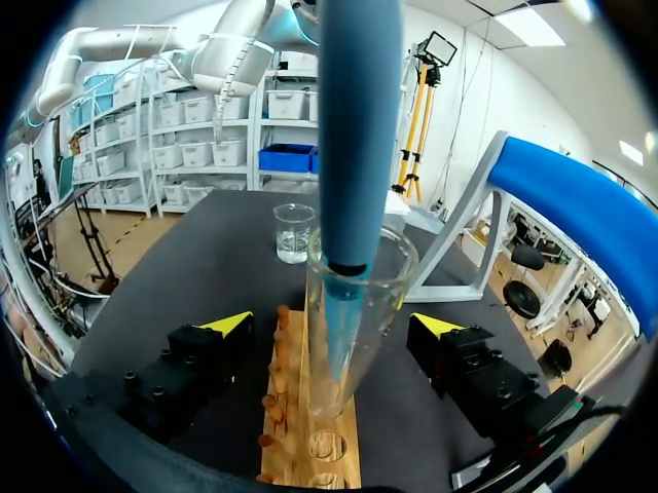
What depth does the camera see pixel [474, 83] at? No need to be exact.
=> Approximately 1.6m.
Distance between pixel [492, 274] and pixel [252, 366] please
No need to be exact.
=> Approximately 2.2m.
pixel [458, 74] or pixel [258, 234] nearer to camera
=> Pixel [258, 234].
the camera and pixel [252, 366] more than 0.1m apart?
=> Yes.
If I drew a straight line from pixel [227, 151] to pixel [299, 172], how long would it be? No need to be exact.
=> Approximately 0.7m.
